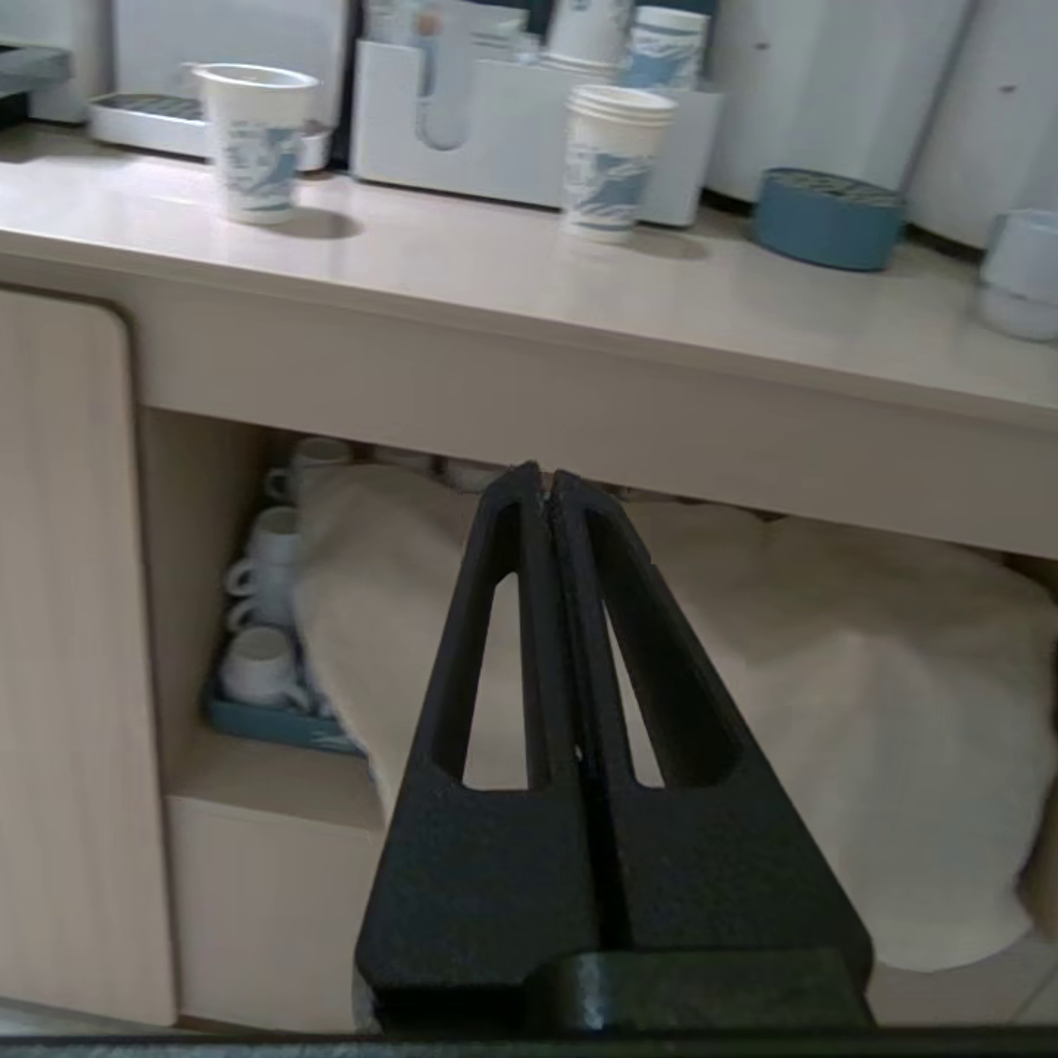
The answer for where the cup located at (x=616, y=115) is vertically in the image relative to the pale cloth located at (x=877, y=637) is up.
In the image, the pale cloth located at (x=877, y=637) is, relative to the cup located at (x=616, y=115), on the right.
